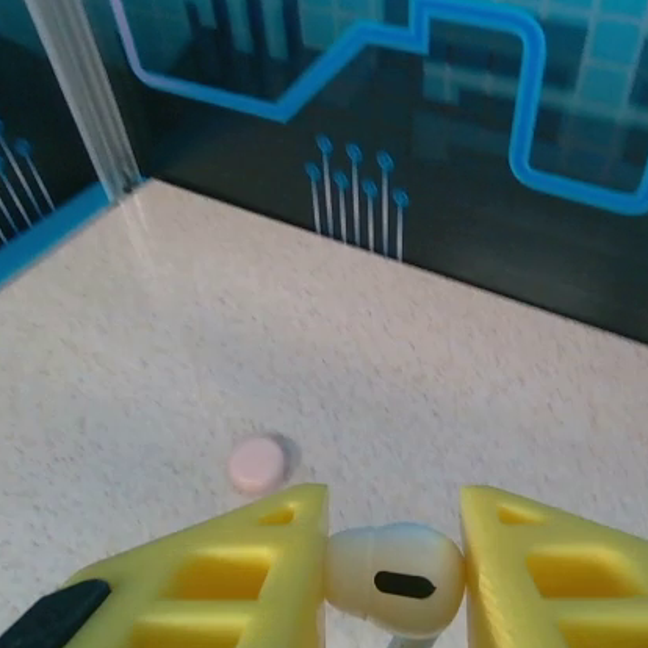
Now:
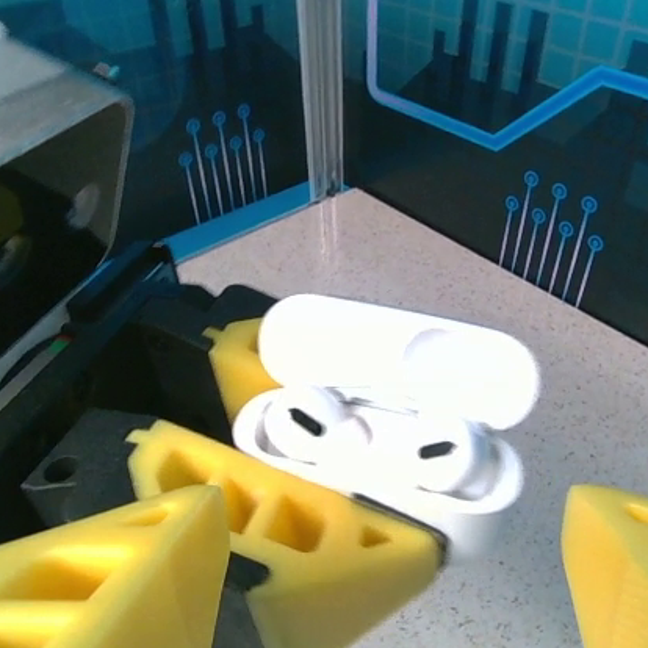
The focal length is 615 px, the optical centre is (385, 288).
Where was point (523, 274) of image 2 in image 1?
[342, 238]
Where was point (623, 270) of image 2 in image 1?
[432, 219]
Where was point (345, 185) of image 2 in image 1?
[142, 176]
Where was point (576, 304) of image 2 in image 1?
[398, 257]
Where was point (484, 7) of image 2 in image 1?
out of view
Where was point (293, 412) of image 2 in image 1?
out of view
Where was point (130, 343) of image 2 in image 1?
out of view
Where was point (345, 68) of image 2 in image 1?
[102, 53]
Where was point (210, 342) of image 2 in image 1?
out of view
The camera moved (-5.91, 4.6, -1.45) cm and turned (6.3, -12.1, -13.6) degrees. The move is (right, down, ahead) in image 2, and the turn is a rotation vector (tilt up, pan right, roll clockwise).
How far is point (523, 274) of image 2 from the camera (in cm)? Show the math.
Same point in image 1: (342, 238)
Lens distortion: small
With the camera's turn undone = (342, 238) rotated by (-6.3, 12.1, 13.6) degrees = (476, 312)
Parallax in x = 476 - 523 = -47 px
Pixels from centre = 476 - 385 = 91 px
Depth = (focal length * move right - pixels from centre * move ahead) / parallax = (615 * (-5.91) - 91 * (-1.45)) / (-47) = (-3634.65 - (-131.95)) / (-47) = -3502.7 / (-47) = 74.5 cm
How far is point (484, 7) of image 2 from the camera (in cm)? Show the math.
Same point in image 1: out of view, so can't triangulate
Depth by eye ~ 63.8 cm
